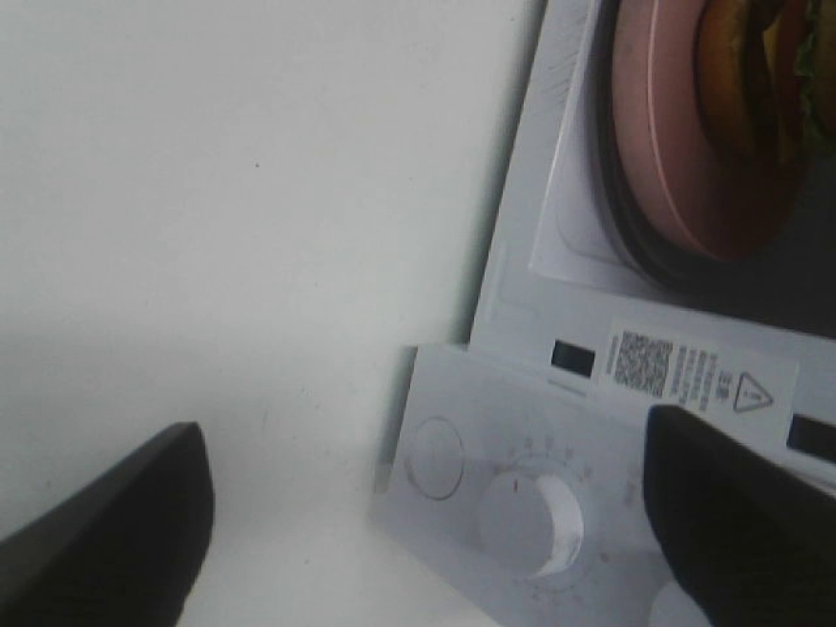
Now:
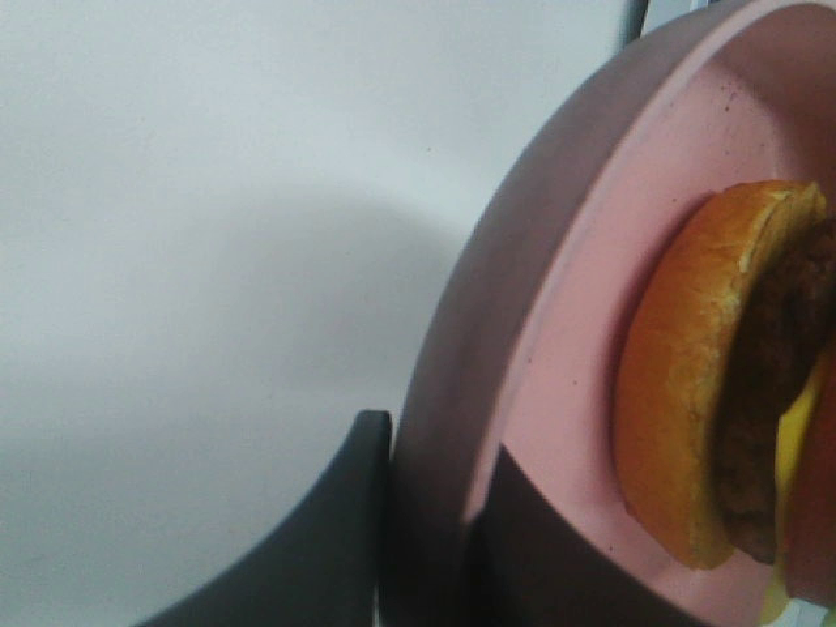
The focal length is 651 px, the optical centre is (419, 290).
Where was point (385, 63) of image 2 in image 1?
[194, 63]
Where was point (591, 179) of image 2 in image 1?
moved
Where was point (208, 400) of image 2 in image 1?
out of view
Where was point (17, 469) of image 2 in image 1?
out of view
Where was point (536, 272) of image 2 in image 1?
moved
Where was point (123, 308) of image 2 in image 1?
out of view
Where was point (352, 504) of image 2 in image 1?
on the gripper
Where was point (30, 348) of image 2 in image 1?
out of view
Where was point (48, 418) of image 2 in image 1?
out of view
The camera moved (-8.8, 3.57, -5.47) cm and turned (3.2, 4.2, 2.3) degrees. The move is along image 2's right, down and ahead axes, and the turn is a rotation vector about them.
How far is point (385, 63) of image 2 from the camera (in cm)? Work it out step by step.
Match in image 1: (194, 63)
Lens distortion: small
Corrected for the turn = (194, 63) rotated by (-3.2, -4.2, -2.3) degrees = (135, 107)
Shift in x = 135 - 385 = -250 px
Pixels from centre = 135 - 419 = -284 px
Depth = (focal length · move right - pixels from centre · move ahead) / shift = (651 · (-8.8) - (-284) · (-5.47)) / (-250) = (-5728.8 - 1553.48) / (-250) = -7282.28 / (-250) = 29.1 cm
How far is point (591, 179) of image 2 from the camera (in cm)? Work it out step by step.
Match in image 1: it moved, so can't triangulate
Estimated depth ≈ 8.3 cm
